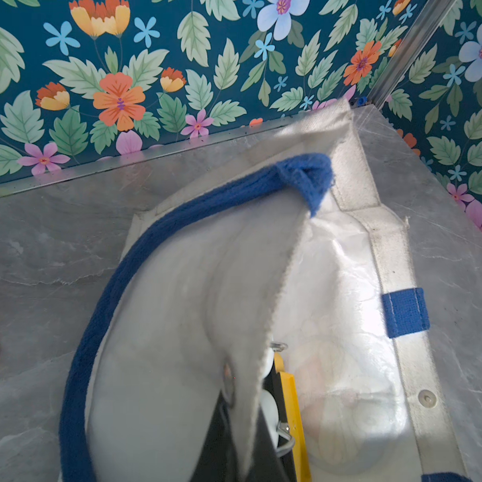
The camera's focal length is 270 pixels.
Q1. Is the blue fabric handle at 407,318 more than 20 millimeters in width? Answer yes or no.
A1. yes

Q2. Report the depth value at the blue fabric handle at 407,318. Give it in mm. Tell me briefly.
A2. Its depth is about 250 millimeters.

